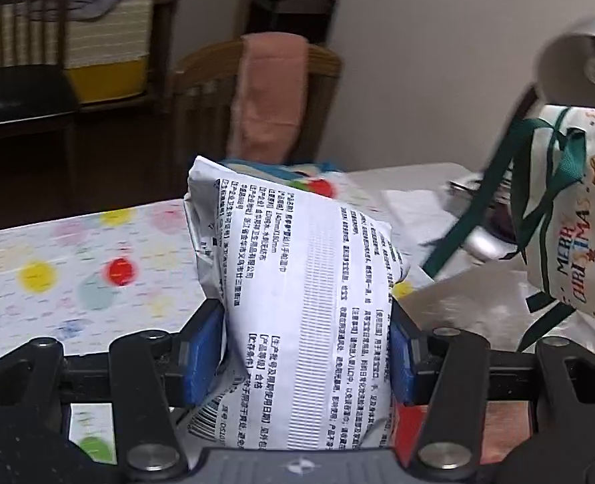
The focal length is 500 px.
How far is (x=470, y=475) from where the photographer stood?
5.7 centimetres

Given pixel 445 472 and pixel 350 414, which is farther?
pixel 350 414

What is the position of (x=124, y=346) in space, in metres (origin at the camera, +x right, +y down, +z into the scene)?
(-0.034, 0.021, 0.094)

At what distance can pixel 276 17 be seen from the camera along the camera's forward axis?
3075 millimetres

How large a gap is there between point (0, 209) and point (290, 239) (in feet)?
5.44

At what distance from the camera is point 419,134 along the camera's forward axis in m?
1.01

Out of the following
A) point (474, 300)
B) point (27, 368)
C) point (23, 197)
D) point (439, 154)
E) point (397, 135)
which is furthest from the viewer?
point (23, 197)

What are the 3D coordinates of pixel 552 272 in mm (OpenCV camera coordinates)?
(141, 20, 252)

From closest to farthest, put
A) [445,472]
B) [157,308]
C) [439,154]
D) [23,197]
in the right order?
[445,472] < [157,308] < [439,154] < [23,197]

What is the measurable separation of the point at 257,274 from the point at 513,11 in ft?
2.72

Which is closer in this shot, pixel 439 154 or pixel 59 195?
pixel 439 154

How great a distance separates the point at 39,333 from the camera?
44.2cm

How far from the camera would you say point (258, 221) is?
0.424 ft

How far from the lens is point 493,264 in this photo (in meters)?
0.50

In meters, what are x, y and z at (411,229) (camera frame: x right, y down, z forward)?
(0.157, -0.016, 0.681)

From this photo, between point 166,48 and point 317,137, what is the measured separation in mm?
969

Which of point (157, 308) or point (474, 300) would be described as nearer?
point (157, 308)

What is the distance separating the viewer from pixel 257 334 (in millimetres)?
116

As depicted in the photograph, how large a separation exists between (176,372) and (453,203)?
2.287 feet

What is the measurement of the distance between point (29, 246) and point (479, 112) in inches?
30.66

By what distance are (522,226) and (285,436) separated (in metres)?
0.21

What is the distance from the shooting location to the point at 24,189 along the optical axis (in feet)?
5.05

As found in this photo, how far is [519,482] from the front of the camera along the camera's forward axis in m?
0.05
